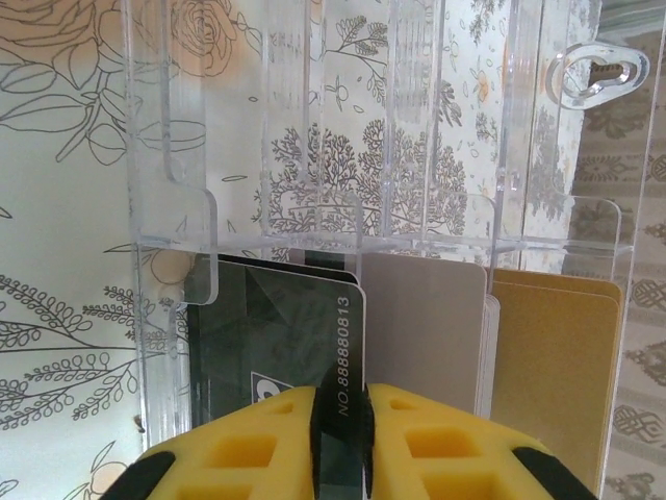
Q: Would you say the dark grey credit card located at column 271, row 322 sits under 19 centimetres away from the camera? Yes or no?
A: yes
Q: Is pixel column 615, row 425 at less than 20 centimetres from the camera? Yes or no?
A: no
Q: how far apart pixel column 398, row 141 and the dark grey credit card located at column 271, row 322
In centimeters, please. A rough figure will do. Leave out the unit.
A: 12
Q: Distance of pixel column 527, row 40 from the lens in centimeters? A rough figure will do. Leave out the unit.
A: 29
